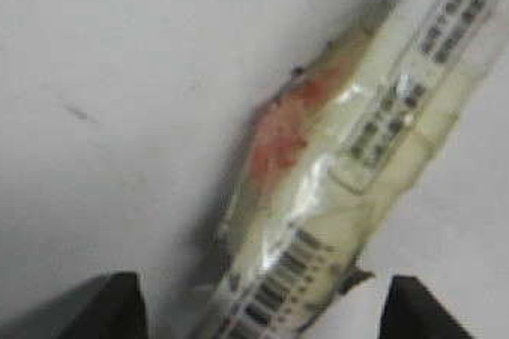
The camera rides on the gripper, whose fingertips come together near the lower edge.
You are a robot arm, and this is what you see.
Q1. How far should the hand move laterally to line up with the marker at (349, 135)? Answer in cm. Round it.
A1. 1 centimetre right

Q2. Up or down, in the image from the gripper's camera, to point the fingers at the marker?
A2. up

